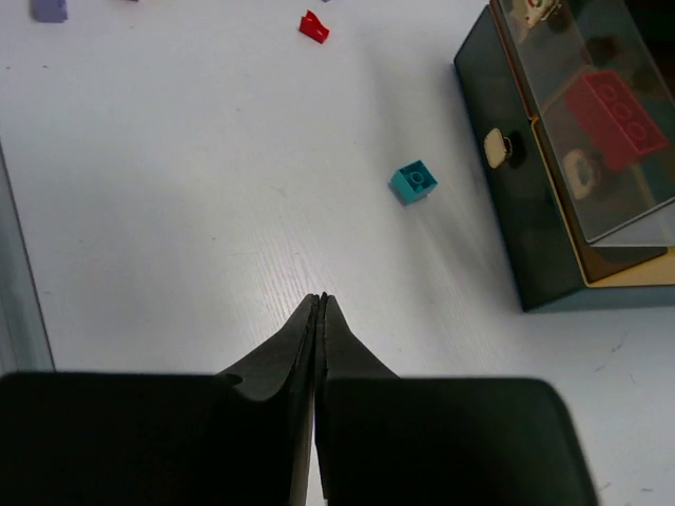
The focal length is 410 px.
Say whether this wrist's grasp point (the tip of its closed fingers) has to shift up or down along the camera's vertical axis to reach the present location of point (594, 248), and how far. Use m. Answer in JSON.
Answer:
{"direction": "up", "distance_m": 0.025}

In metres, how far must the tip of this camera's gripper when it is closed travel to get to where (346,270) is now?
0.225

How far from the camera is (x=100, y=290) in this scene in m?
0.315

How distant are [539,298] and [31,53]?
52.1 cm

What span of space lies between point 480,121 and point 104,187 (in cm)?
38.9

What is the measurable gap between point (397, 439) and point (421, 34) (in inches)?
23.34

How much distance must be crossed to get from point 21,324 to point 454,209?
38.8cm

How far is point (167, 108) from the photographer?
15.43 inches

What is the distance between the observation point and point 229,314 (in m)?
0.333

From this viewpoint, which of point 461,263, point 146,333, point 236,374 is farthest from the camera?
point 461,263

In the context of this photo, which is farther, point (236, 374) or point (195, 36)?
point (195, 36)

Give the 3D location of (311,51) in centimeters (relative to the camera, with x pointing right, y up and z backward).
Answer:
(-3.0, 23.7, -46.8)

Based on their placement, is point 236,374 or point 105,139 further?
point 105,139

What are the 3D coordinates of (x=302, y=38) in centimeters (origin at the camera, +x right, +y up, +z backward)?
(-4.1, 25.4, -47.3)

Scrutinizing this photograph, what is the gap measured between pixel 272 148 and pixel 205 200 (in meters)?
0.088

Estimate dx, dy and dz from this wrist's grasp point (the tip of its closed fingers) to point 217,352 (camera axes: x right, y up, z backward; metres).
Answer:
(-0.087, -0.056, -0.170)

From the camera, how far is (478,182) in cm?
45.4

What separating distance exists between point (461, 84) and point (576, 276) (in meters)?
0.291

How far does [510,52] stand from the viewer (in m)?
0.410

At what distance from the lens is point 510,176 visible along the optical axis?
41.4 cm

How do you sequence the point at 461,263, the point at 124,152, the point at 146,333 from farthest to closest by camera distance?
the point at 461,263
the point at 124,152
the point at 146,333

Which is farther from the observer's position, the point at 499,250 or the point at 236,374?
the point at 499,250

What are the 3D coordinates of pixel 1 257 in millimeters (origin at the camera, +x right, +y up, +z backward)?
(-252, 1, -306)

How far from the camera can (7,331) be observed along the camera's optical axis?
289 mm

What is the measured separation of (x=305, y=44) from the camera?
0.470 m

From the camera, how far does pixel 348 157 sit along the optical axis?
42.3 cm

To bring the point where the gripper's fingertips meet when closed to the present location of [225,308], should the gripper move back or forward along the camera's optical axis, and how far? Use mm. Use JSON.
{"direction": "forward", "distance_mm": 184}
